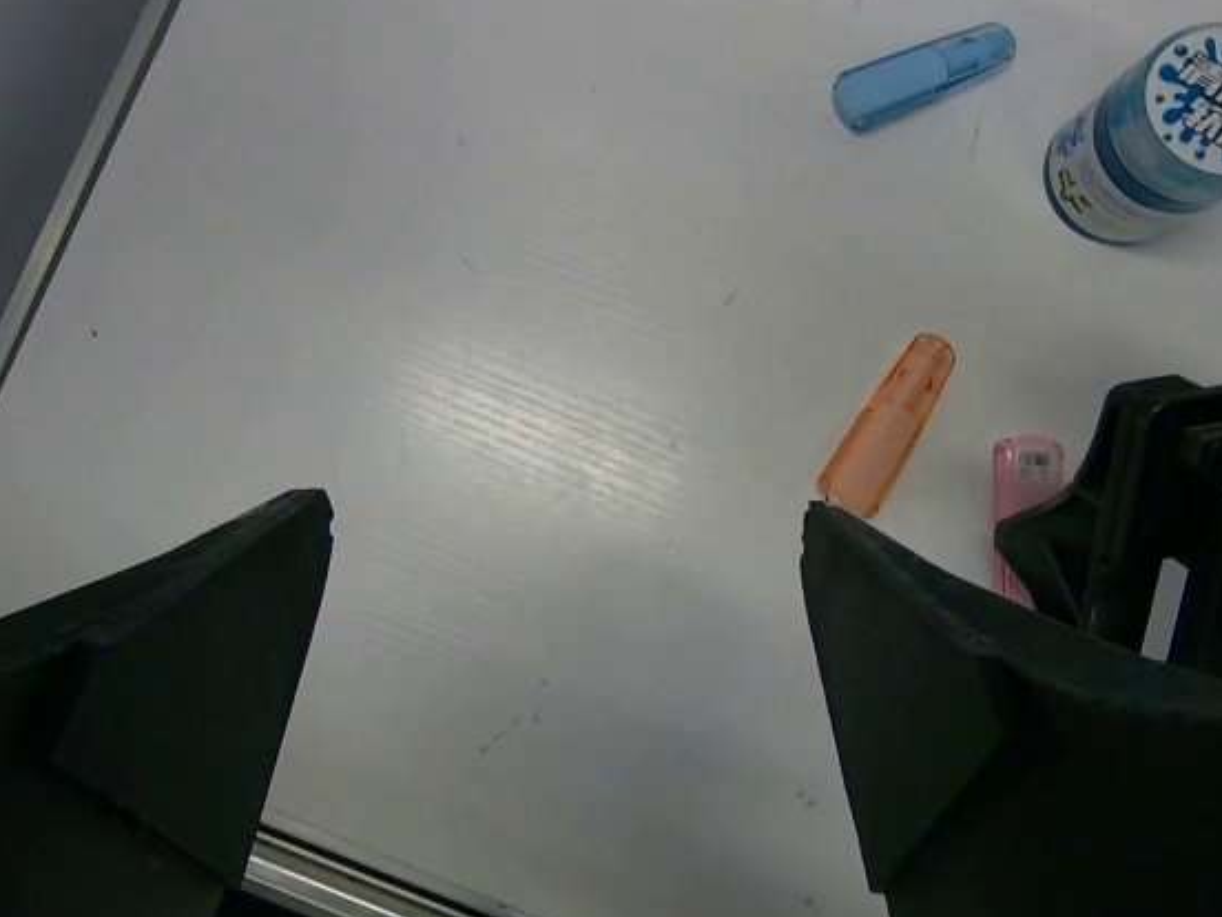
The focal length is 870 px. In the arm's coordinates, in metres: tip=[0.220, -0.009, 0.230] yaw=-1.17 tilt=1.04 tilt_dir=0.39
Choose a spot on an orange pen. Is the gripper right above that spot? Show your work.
Orange pen: pixel (857, 477)
Spot straight below the gripper: (577, 540)
Offset right in the picture ≈ 0.117 m
Offset up in the picture ≈ 0.027 m
Picture right, in the arm's axes = (cos(yaw), sin(yaw)) = (cos(-1.17), sin(-1.17)) = (0.390, -0.921)
Picture up, in the arm's axes = (-sin(yaw), cos(yaw)) = (0.921, 0.390)
Move = offset right × picture right + offset up × picture up = 0.117 × (0.390, -0.921) + 0.027 × (0.921, 0.390) = (0.070, -0.097) m
Goal = tip + move = (0.220, -0.009) + (0.070, -0.097) = (0.290, -0.106) m
Distance to move = √(0.070² + (-0.097)²) = 0.120 m
Lined up (within 0.02 m)? 0.120 ≥ 0.02, so no
